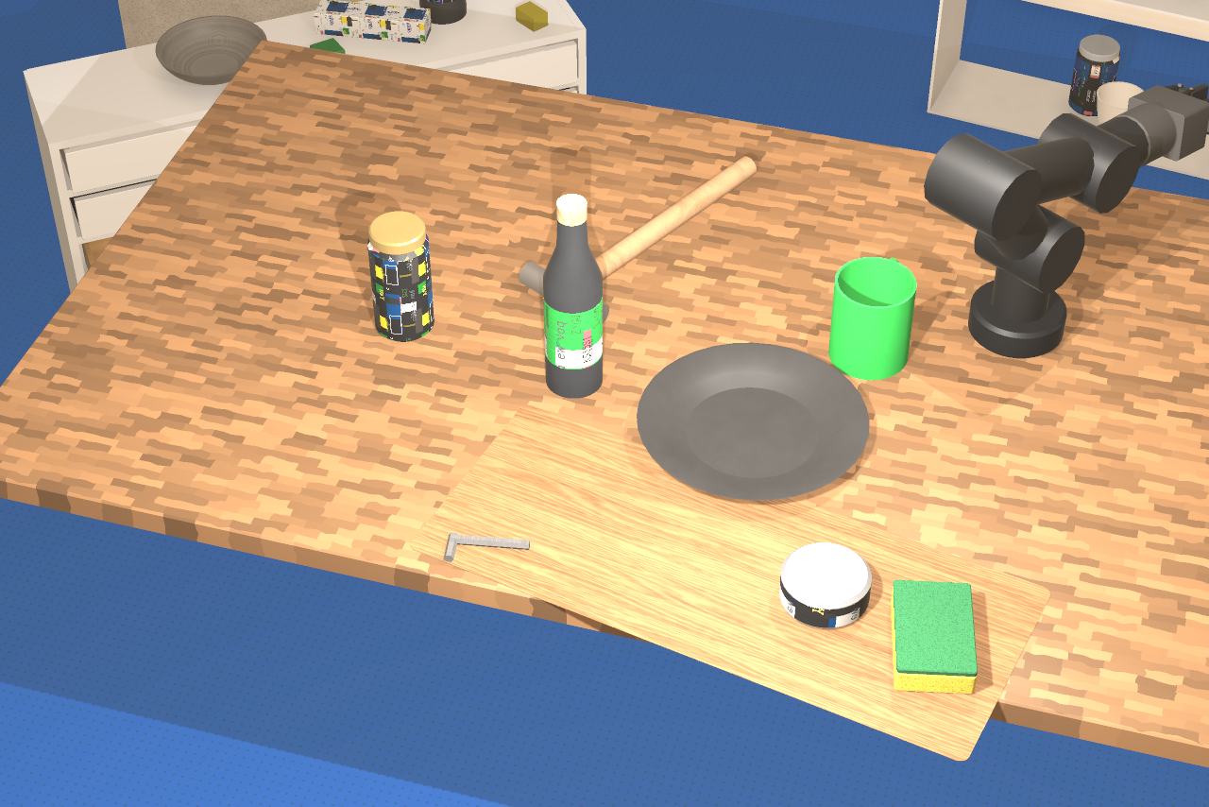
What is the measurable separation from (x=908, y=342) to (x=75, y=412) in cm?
86.9

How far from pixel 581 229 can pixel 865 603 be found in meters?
0.459

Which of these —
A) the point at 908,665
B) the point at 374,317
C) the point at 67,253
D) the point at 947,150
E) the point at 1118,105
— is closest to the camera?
the point at 908,665

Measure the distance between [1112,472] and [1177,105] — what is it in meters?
0.435

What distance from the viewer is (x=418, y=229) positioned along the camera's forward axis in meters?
2.277

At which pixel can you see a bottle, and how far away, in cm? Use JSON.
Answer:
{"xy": [572, 306], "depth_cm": 220.0}

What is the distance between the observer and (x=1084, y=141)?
7.442 ft

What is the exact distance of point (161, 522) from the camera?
2.165 metres

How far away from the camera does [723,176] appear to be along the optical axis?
2.527 m

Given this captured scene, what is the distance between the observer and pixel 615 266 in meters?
2.420

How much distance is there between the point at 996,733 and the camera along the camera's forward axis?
3.059 meters

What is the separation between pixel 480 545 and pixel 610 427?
0.696ft

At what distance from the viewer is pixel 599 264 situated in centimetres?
240.9

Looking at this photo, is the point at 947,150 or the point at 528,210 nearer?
the point at 947,150

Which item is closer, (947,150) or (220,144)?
(947,150)

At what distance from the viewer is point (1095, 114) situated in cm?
414.3

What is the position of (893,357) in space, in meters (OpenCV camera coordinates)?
(0.302, -0.048, 2.291)

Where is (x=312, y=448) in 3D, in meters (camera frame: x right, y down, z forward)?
(-0.297, 0.046, 2.228)

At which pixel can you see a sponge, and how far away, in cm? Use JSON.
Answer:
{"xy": [933, 637], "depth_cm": 199.7}
